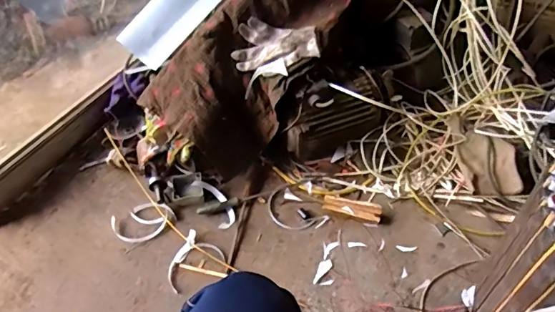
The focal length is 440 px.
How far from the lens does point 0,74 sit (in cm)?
101.9

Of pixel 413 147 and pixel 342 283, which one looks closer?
pixel 342 283

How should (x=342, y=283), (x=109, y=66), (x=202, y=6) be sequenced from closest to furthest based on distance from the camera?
(x=342, y=283) < (x=202, y=6) < (x=109, y=66)

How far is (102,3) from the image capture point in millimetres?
1543

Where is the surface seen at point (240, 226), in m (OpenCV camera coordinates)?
(-0.085, 0.163, 1.029)

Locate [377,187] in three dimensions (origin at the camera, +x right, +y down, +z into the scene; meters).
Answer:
(0.240, 0.076, 1.062)

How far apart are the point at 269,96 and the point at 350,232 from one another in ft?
1.169

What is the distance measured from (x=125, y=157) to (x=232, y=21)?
0.442 metres

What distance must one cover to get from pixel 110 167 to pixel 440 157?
832mm

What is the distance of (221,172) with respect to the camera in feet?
3.542

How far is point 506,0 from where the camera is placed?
1.126 metres

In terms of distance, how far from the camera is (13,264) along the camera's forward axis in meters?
1.013

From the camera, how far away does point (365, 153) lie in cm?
108.3

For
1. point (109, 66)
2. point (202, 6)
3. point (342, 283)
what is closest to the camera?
point (342, 283)

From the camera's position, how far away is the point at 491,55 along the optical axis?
109.7 cm

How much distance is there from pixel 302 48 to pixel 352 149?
0.294 meters

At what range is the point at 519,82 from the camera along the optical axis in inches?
45.32

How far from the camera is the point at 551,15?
112.3cm

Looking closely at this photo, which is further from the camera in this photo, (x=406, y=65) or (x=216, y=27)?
(x=406, y=65)

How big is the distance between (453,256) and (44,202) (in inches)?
38.16

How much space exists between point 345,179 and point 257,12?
443 millimetres

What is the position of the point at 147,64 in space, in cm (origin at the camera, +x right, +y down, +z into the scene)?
(-32.1, -22.5, 110.0)

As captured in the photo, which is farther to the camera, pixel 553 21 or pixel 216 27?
pixel 553 21
